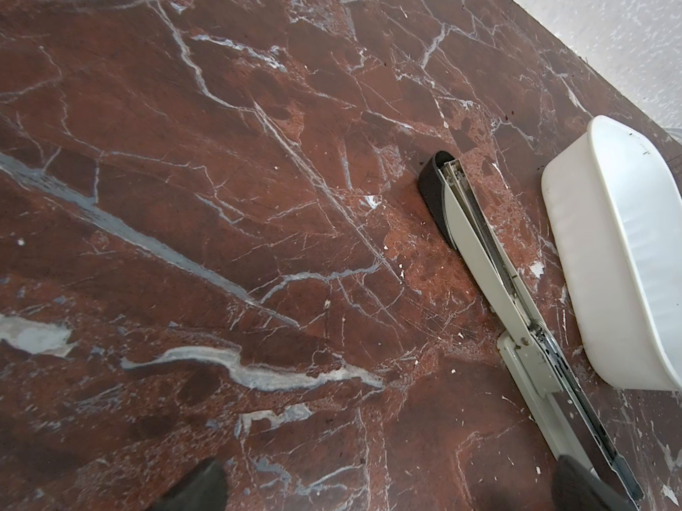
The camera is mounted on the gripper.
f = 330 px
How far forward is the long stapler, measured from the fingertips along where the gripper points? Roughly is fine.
0.13 m.
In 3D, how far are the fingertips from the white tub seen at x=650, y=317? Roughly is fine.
0.26 m.
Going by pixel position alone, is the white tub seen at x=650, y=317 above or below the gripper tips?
Above.
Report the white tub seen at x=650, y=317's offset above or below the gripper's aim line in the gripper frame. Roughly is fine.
Down: 0.05 m.
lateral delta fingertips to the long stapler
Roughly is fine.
Right: 0.11 m.
